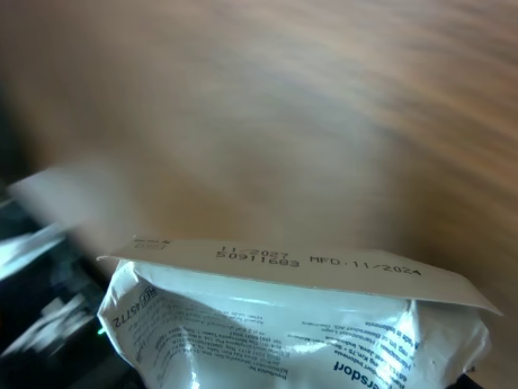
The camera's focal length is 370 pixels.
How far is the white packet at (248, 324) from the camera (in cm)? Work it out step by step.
Real size: about 6.9 cm
Edge pixels: (100, 320), (487, 332)
Size in the image = sqrt((487 - 100)^2 + (332 - 320)^2) = 387 px
Depth = focal length * real size / size in the image = 370 * 6.9 / 387 = 6.6 cm
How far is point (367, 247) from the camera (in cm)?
12.2
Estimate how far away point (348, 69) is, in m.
0.093
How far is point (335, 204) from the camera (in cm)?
12.2
